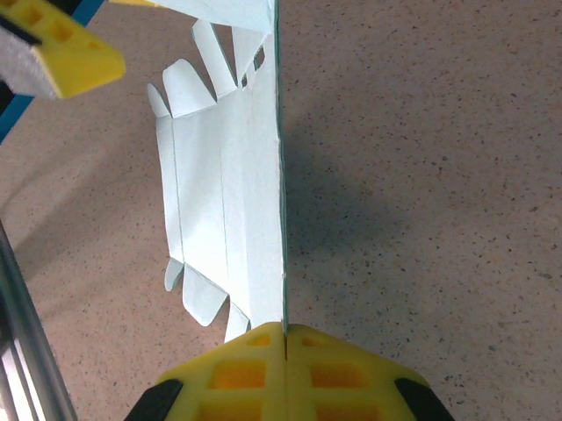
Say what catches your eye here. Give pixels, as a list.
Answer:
- card (224,193)

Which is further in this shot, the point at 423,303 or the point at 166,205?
the point at 166,205

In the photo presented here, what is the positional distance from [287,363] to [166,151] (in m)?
0.372

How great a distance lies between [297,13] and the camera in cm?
38.1

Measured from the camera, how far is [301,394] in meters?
0.060

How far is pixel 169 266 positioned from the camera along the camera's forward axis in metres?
0.372

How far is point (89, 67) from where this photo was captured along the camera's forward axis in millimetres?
174

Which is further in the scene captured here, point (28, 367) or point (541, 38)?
point (28, 367)

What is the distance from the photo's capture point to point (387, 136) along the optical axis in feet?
0.993

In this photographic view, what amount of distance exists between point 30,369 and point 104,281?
15.7cm

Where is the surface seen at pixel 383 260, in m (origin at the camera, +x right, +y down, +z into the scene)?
(0.082, 0.038, 0.279)

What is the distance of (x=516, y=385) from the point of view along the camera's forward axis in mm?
224

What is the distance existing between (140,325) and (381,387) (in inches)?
14.41

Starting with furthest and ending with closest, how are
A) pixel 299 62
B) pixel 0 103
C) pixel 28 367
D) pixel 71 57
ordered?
pixel 0 103, pixel 28 367, pixel 299 62, pixel 71 57

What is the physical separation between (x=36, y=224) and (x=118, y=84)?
23.7 cm

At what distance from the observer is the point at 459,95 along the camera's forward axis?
284mm

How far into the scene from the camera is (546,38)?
266 mm

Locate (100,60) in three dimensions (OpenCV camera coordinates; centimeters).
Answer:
(-9.2, -7.8, 17.3)
